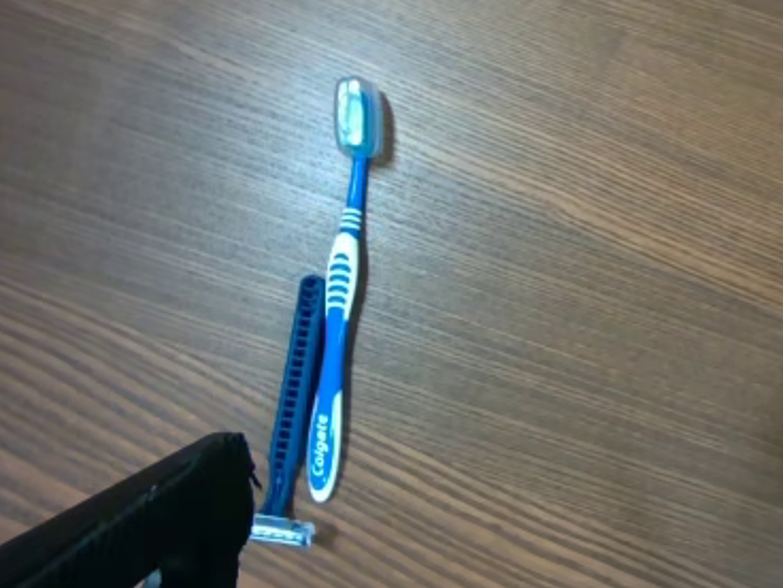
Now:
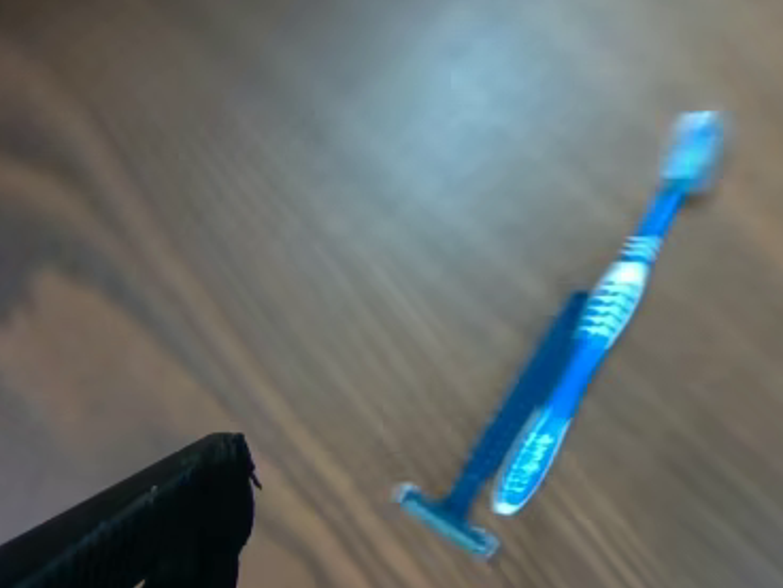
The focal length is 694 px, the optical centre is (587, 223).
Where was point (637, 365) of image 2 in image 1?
[387, 318]
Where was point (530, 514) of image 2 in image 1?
[346, 486]
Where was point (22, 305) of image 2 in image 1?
out of view
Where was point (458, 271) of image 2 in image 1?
[195, 308]
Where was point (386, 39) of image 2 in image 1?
[48, 136]
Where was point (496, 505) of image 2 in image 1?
[311, 494]
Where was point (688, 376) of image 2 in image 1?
[436, 307]
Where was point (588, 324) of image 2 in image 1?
[328, 301]
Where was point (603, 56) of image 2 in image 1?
[251, 68]
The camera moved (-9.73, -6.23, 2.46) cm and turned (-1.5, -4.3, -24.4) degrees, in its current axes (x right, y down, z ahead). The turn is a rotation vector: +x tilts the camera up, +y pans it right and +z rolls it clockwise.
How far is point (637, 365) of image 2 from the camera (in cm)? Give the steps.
In image 1: (387, 318)
Lens distortion: small
With the camera's turn undone = (387, 318) rotated by (1.5, 4.3, 24.4) degrees = (424, 220)
Shift in x = 424 - 637 = -213 px
Pixels from centre = 424 - 587 = -163 px
Depth = (focal length * move right - pixels from centre * move ahead) / shift = (694 * (-9.73) - (-163) * 2.46) / (-213) = (-6752.62 - (-400.98)) / (-213) = -6351.64 / (-213) = 29.8 cm
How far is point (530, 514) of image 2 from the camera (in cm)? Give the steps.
In image 1: (346, 486)
Lens distortion: small
With the camera's turn undone = (346, 486) rotated by (1.5, 4.3, 24.4) degrees = (324, 351)
Shift in x = 324 - 530 = -206 px
Pixels from centre = 324 - 587 = -263 px
Depth = (focal length * move right - pixels from centre * move ahead) / shift = (694 * (-9.73) - (-263) * 2.46) / (-206) = (-6752.62 - (-646.98)) / (-206) = -6105.64 / (-206) = 29.6 cm
